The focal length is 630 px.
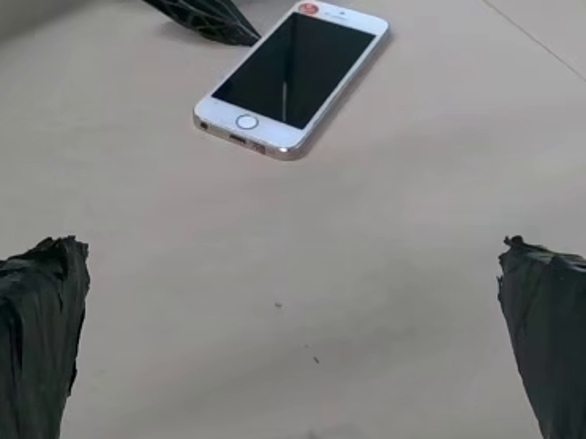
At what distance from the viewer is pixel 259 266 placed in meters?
0.238

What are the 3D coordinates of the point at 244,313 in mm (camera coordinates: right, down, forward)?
(-18, 34, 224)

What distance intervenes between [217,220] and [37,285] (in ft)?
0.574

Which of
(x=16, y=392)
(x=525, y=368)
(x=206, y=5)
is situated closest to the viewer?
(x=16, y=392)

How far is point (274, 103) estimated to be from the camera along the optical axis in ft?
0.971

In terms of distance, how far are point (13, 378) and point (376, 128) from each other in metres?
0.241

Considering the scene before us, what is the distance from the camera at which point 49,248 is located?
90 mm

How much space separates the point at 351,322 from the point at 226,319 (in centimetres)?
4.4

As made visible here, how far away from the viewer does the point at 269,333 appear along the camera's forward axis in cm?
21.9

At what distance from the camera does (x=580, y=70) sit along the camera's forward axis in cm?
32.0

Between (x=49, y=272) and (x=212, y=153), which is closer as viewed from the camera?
(x=49, y=272)

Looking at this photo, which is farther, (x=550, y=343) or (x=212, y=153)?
(x=212, y=153)

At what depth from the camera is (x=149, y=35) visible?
334 mm

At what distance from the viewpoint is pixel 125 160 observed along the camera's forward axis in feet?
0.895

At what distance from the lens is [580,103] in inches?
11.94

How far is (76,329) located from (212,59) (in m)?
0.250

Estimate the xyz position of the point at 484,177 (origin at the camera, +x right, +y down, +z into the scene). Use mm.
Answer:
(80, -18, 271)

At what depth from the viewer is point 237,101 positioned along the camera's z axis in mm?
295

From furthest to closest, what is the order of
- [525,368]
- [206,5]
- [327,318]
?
[206,5] > [327,318] > [525,368]

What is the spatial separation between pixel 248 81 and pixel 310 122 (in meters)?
0.042

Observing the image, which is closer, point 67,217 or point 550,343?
point 550,343

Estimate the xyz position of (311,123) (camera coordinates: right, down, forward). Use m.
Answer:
(0.008, -0.044, 0.287)

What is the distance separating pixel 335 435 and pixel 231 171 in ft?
0.402
